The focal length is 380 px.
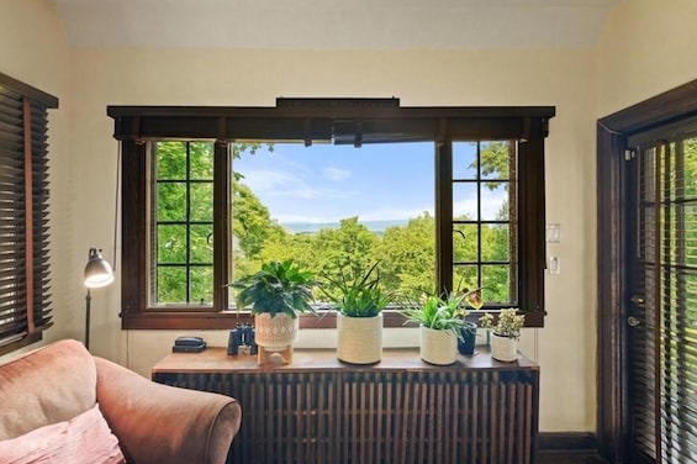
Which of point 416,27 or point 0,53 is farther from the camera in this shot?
point 416,27

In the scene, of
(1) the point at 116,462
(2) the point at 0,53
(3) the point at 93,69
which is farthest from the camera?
(3) the point at 93,69

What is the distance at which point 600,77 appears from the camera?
93.7 inches

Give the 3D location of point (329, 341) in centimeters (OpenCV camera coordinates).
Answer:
(-12, 69, 239)

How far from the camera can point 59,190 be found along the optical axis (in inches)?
87.0

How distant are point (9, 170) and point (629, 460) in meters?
3.75

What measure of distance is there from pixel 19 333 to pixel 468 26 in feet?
9.98

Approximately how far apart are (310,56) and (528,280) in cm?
196

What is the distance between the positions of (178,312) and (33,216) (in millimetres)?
941

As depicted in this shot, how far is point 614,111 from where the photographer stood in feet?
7.41

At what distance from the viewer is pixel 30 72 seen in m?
1.97

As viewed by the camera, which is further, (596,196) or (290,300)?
(596,196)

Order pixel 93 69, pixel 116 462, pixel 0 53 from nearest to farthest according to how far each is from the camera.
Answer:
1. pixel 116 462
2. pixel 0 53
3. pixel 93 69

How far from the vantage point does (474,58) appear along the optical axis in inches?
94.2

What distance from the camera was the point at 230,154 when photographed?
239cm

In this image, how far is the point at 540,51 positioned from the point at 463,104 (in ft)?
1.95

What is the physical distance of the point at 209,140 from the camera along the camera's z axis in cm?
231

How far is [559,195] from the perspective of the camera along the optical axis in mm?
2439

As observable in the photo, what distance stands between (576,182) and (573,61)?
76 centimetres

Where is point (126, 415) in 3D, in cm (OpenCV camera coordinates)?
(-96, 79, 161)

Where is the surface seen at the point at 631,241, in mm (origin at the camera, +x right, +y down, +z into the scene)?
(1634, 52, 2268)

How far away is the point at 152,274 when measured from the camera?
2362 mm

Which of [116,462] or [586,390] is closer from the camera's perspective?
[116,462]
